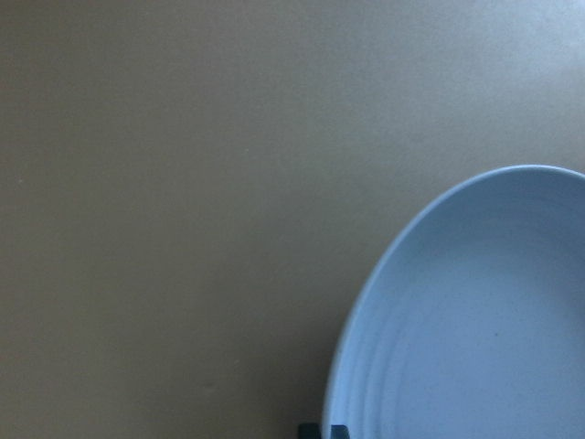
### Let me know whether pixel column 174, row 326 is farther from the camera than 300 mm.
No

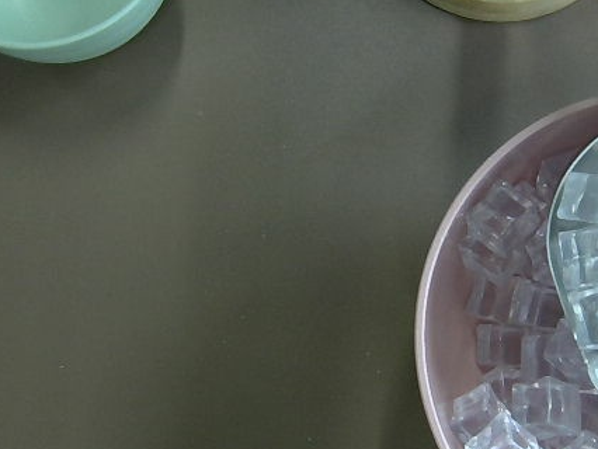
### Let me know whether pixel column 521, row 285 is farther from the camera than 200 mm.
Yes

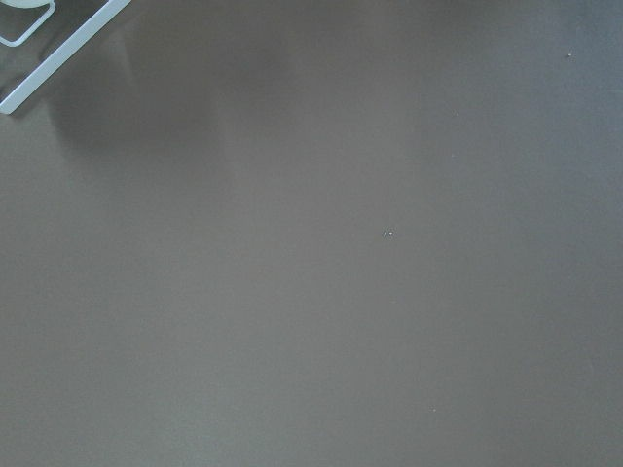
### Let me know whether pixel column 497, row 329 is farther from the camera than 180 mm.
Yes

